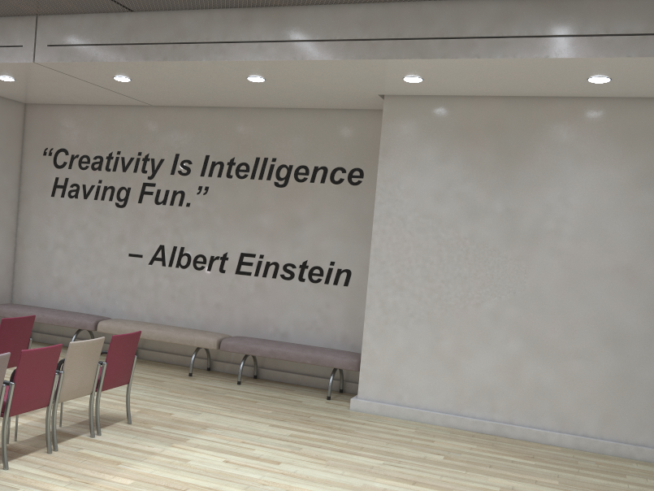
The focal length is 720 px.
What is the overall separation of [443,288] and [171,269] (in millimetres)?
3953

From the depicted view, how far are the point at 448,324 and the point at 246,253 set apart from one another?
9.85 ft

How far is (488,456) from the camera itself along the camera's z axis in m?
6.71

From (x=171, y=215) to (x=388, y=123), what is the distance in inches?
137

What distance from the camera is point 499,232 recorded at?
24.9ft

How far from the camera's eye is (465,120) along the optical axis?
25.3ft

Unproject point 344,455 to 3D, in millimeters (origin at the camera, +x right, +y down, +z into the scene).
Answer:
(157, 1847, 6299)

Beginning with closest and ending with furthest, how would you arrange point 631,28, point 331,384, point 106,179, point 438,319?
point 631,28
point 438,319
point 331,384
point 106,179

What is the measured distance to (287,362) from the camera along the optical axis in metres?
9.24

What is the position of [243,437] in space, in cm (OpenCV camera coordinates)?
(-77, 176, 655)

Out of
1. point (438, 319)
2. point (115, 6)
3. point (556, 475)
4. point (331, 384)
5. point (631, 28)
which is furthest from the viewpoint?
point (331, 384)

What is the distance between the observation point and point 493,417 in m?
7.57

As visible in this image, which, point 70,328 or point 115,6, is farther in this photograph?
point 70,328

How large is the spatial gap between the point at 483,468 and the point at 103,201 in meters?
6.51

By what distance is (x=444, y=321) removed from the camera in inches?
305

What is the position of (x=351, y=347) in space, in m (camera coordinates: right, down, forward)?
(0.30, 1.27, 8.96)

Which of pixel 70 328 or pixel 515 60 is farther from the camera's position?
pixel 70 328

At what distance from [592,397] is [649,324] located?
35.3 inches

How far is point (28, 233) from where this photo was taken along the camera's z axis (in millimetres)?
10601

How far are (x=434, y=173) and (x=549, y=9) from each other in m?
2.25

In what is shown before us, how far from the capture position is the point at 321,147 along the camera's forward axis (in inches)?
360

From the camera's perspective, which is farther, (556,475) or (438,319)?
(438,319)

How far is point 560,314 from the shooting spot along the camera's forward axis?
738cm
